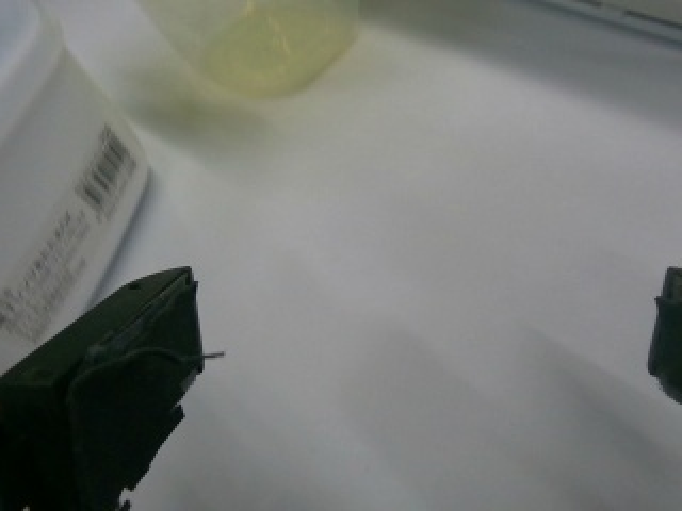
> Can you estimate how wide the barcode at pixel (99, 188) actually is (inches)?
0.5 inches
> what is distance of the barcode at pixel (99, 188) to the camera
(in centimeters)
14.6 centimeters
